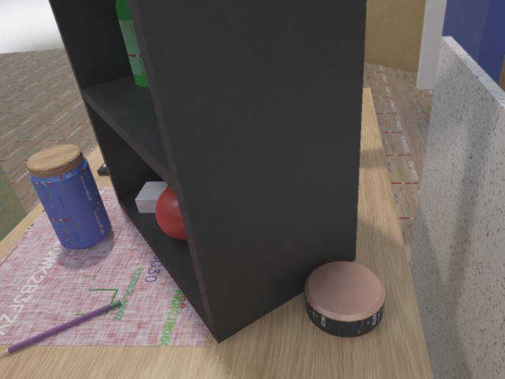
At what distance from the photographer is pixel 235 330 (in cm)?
44.4

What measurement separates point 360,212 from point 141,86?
0.356 m

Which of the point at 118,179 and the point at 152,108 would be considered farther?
the point at 118,179

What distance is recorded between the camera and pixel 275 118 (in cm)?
35.3

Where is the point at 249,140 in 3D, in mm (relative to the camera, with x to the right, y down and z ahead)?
(-2, -42, 347)

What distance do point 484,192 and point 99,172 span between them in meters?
0.679

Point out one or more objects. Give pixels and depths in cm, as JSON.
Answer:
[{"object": "block", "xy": [150, 196], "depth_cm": 61.7}, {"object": "pencil", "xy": [61, 328], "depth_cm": 47.1}]

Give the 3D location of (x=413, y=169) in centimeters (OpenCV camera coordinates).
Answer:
(78.8, -9.8, 199.9)

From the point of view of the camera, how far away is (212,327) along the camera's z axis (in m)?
0.429

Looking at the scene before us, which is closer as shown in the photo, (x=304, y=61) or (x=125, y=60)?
(x=304, y=61)

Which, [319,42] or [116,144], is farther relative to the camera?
[116,144]

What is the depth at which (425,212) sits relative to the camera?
1092mm

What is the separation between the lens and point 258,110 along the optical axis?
34.0 centimetres

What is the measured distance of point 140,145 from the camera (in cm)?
39.6

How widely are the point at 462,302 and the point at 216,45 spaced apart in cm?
72.2

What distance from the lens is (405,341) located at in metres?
0.417

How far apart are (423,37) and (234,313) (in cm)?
274.1

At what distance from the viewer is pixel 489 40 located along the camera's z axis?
1.730m
